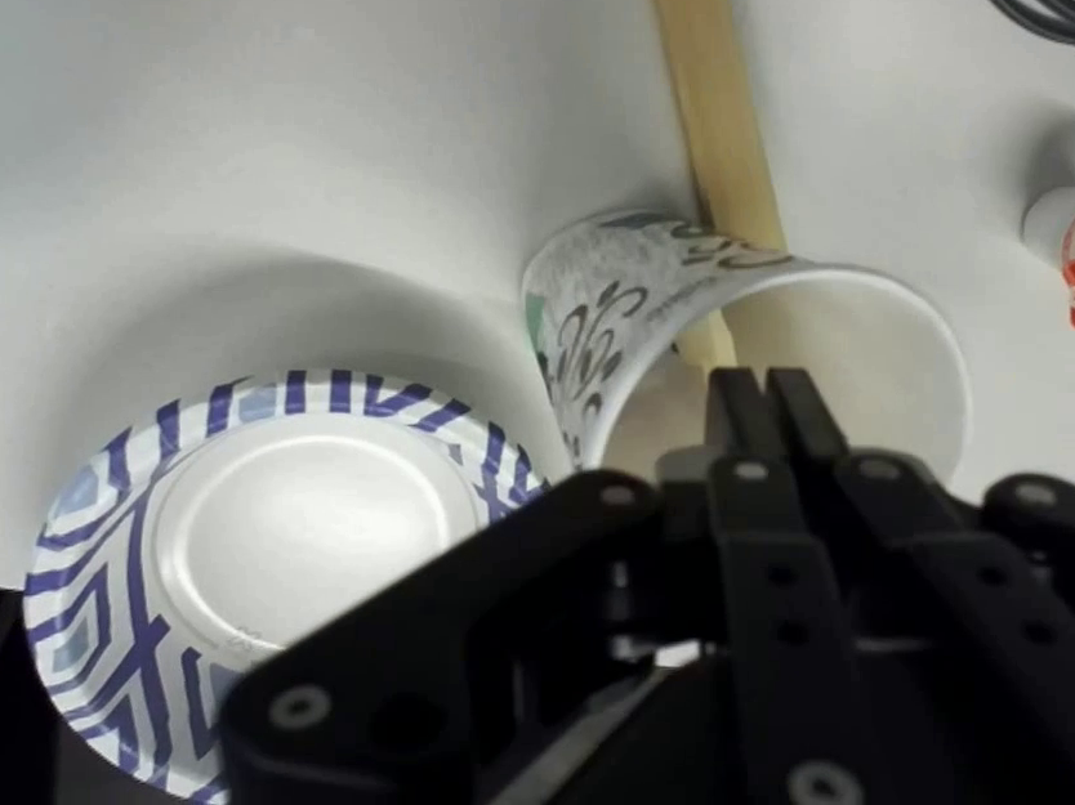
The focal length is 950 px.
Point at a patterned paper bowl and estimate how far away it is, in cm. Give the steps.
Location: (293, 487)
Endpoints: (66, 718), (409, 384)
Span in pixels = sqrt((409 - 66)^2 + (718 - 384)^2) = 479 px
True span: about 13.3 cm
Distance = focal length * true span / span in pixels = 950 * 13.3 / 479 = 26.4 cm
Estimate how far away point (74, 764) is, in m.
1.223
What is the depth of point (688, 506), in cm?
12.8
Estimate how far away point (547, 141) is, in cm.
28.1
